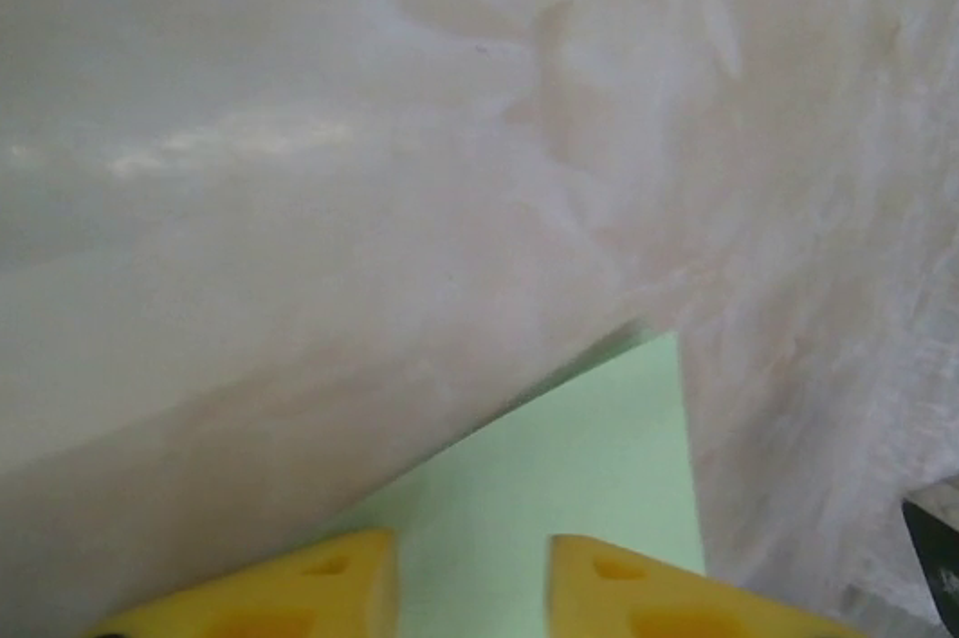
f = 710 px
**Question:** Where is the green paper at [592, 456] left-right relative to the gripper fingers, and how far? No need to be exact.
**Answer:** Right: 2 centimeters.

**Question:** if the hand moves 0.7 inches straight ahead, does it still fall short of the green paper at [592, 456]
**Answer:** Yep.

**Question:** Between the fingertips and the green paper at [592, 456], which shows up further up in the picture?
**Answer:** The green paper at [592, 456].

